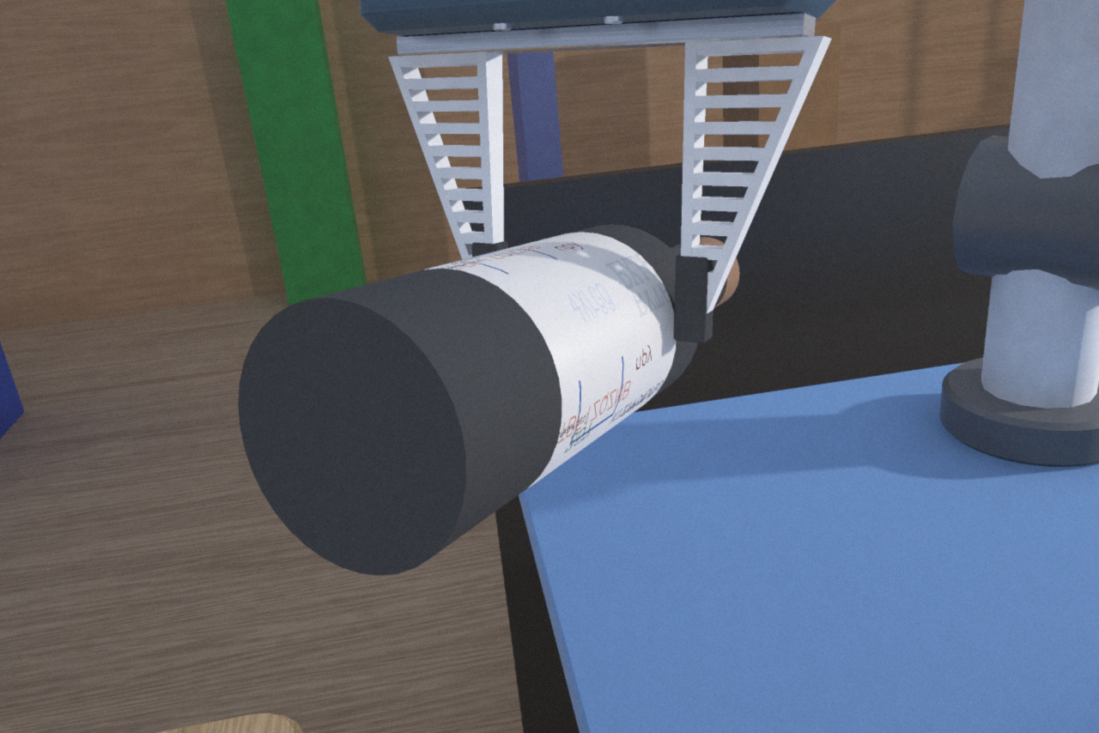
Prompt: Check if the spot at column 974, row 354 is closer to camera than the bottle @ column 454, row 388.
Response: no

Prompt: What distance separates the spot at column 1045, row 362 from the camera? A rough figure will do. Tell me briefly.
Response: Roughly 64 centimeters from the viewpoint.

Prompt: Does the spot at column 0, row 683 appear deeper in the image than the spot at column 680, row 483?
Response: yes

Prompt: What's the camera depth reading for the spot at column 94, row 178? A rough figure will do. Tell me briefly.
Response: Its depth is about 306 centimeters.

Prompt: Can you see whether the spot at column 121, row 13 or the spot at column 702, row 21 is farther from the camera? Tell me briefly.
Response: The spot at column 121, row 13 lies farther out.

